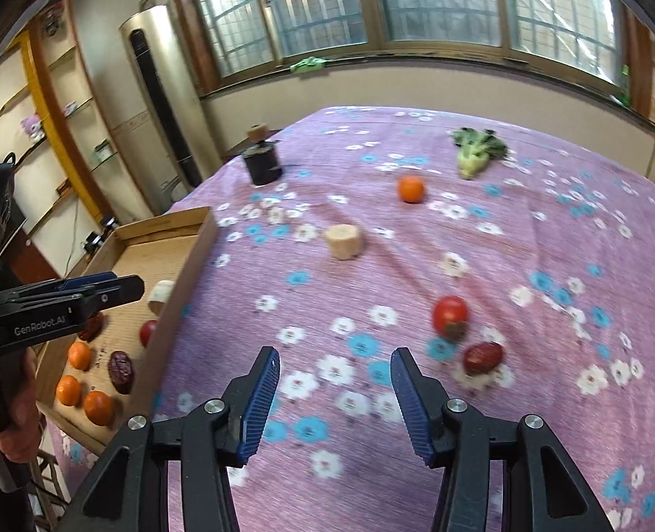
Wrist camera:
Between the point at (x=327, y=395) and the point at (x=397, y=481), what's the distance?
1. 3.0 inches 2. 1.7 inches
1

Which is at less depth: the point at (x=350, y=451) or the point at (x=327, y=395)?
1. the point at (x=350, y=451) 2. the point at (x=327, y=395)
1

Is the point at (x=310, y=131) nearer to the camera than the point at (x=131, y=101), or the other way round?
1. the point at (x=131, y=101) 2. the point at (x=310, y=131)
2

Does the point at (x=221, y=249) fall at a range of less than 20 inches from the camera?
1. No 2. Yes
2

